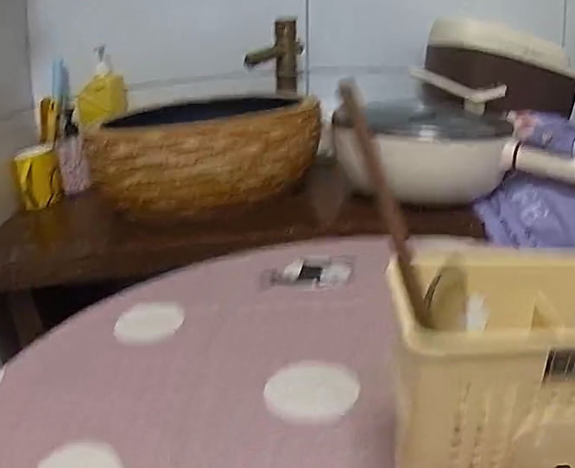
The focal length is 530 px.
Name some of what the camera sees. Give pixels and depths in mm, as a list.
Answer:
- pink dotted table [195,356]: 439 mm
- cream utensil holder [549,407]: 170 mm
- brown chopstick [384,199]: 218 mm

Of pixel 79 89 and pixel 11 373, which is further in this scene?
pixel 79 89

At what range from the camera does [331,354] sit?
426 mm

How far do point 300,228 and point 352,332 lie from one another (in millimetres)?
267

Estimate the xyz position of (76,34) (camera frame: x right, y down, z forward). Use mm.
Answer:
(-451, -434, 1006)

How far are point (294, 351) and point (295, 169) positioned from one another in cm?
40.1

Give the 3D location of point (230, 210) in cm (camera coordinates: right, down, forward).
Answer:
(-8.1, -3.5, 75.6)

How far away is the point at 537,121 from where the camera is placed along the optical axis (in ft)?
2.739

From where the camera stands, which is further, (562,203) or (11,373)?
(562,203)

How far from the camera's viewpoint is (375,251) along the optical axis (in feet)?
2.034

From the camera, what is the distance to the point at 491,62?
854mm

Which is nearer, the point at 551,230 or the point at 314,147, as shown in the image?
the point at 551,230

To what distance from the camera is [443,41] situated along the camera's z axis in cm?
91.2

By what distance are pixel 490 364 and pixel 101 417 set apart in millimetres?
309

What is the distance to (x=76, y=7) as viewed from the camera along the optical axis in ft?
3.238

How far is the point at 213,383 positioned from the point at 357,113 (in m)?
0.264

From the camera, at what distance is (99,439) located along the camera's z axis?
13.61 inches

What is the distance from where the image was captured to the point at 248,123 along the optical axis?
2.278ft
